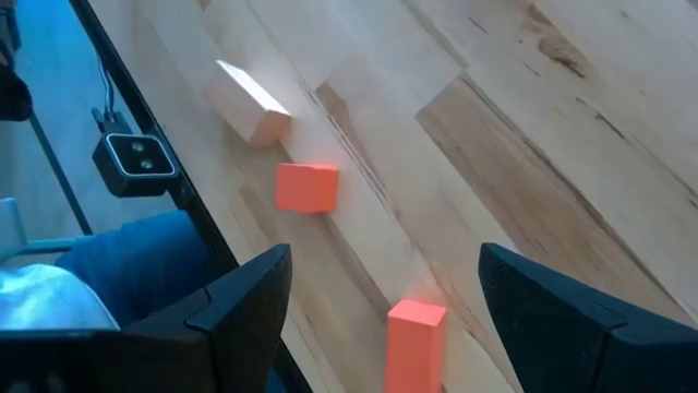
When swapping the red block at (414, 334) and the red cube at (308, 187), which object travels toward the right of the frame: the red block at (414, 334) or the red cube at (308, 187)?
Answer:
the red cube
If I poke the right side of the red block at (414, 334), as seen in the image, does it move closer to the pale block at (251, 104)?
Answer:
yes
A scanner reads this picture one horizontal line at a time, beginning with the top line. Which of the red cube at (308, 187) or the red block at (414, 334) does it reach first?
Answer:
the red cube
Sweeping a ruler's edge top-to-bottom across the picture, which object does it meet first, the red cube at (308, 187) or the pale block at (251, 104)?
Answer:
the pale block
